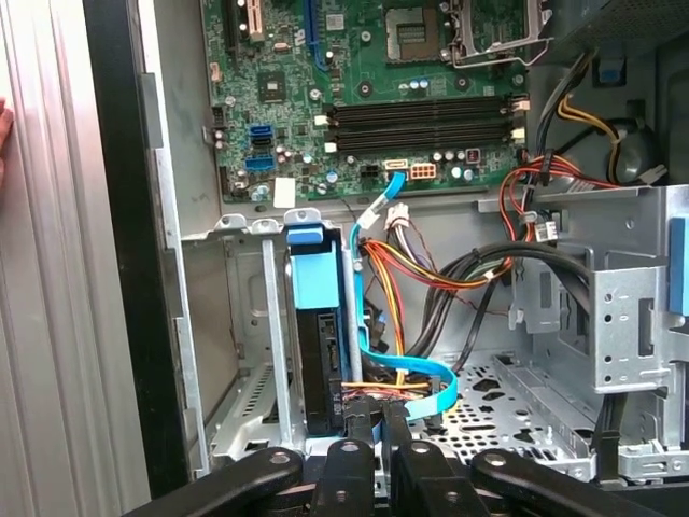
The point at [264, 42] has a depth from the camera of 13.0in.
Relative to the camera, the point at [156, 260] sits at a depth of 7.5in.
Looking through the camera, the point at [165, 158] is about 7.5in away.
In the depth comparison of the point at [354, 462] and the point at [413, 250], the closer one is the point at [354, 462].
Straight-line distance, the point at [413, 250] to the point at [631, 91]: 8.8in.
